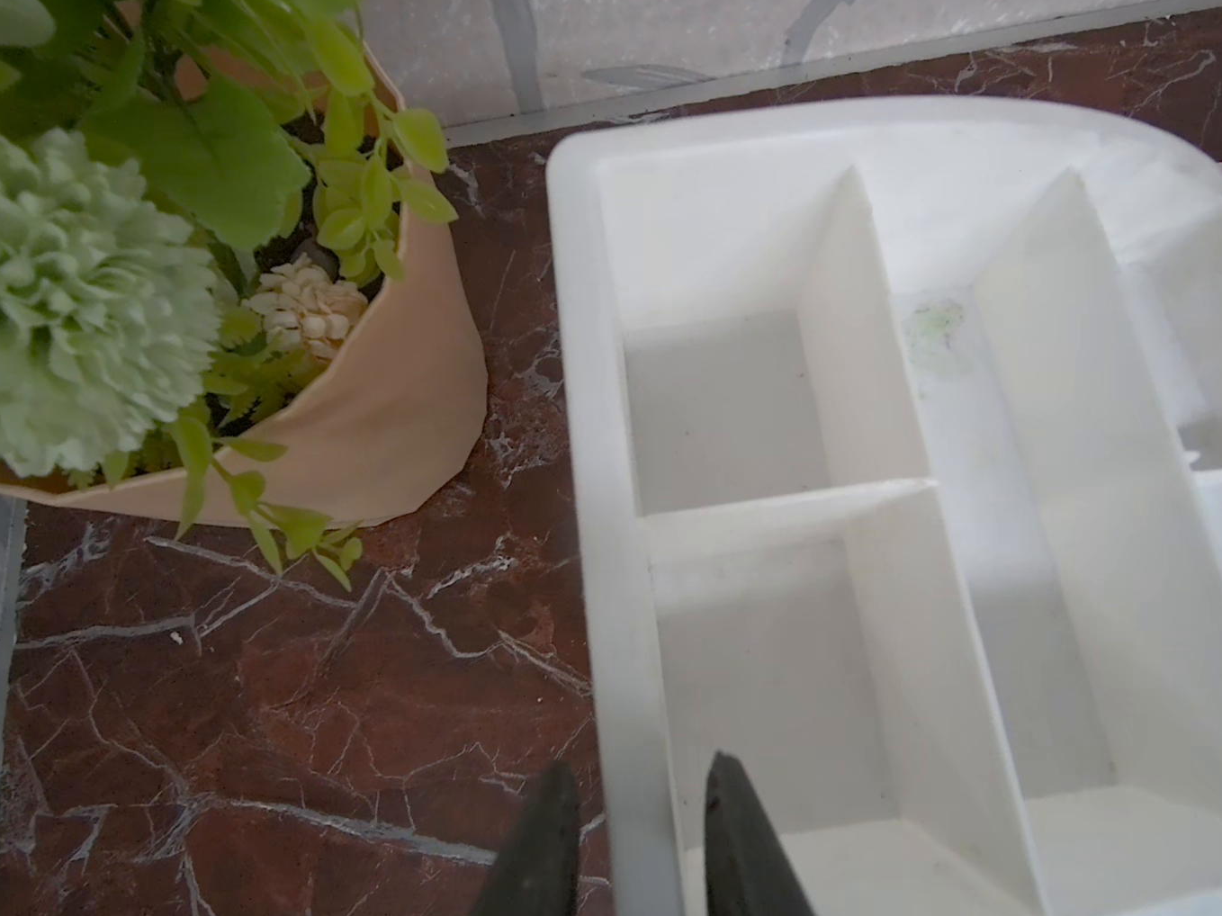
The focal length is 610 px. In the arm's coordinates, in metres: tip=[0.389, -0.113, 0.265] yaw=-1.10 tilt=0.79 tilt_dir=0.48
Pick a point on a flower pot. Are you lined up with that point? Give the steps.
Flower pot: at (382, 426)
Where the gripper would land if it went straight down: (640, 789)
Error right in the picture ≈ -0.105 m
Error up in the picture ≈ 0.103 m
Picture right, in the arm's axes = (cos(yaw), sin(yaw)) = (cos(-1.10), sin(-1.10)) = (0.454, -0.891)
Picture up, in the arm's axes = (-sin(yaw), cos(yaw)) = (0.891, 0.454)
Move = error right · picture right + error up · picture up = -0.105 · (0.454, -0.891) + 0.103 · (0.891, 0.454) = (0.044, 0.140) m
New position = tip + move = (0.389, -0.113) + (0.044, 0.140) = (0.433, 0.027) m
Length of the move = √(0.044² + 0.140²) = 0.147 m
Lined up (within 0.02 m)? 0.147 ≥ 0.02, so no
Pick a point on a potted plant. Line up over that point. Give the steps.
Potted plant: at (124, 291)
Where the gripper would land if it went straight down: (640, 789)
Error right in the picture ≈ -0.093 m
Error up in the picture ≈ 0.079 m
Picture right, in the arm's axes = (cos(yaw), sin(yaw)) = (cos(-1.10), sin(-1.10)) = (0.454, -0.891)
Picture up, in the arm's axes = (-sin(yaw), cos(yaw)) = (0.891, 0.454)
Move = error right · picture right + error up · picture up = -0.093 · (0.454, -0.891) + 0.079 · (0.891, 0.454) = (0.028, 0.119) m
New position = tip + move = (0.389, -0.113) + (0.028, 0.119) = (0.417, 0.006) m
Length of the move = √(0.028² + 0.119²) = 0.122 m
Lined up already (within 0.02 m)? 0.122 ≥ 0.02, so no
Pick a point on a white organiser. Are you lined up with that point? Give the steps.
White organiser: at (994, 565)
Where the gripper would land if it went straight down: (640, 789)
Error right in the picture ≈ 0.087 m
Error up in the picture ≈ 0.039 m
Picture right, in the arm's axes = (cos(yaw), sin(yaw)) = (cos(-1.10), sin(-1.10)) = (0.454, -0.891)
Picture up, in the arm's axes = (-sin(yaw), cos(yaw)) = (0.891, 0.454)
Move = error right · picture right + error up · picture up = 0.087 · (0.454, -0.891) + 0.039 · (0.891, 0.454) = (0.074, -0.060) m
New position = tip + move = (0.389, -0.113) + (0.074, -0.060) = (0.463, -0.173) m
Length of the move = √(0.074² + (-0.060)²) = 0.095 m
Lined up (within 0.02 m)? 0.095 ≥ 0.02, so no
